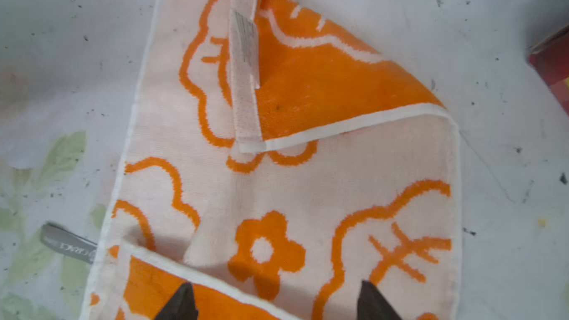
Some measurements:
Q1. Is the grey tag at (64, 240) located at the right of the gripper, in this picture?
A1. No.

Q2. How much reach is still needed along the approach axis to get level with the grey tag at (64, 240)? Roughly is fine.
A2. 4 inches.

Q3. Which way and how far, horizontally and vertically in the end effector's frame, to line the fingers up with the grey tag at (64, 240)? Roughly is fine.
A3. 6 inches left, 3 inches down.

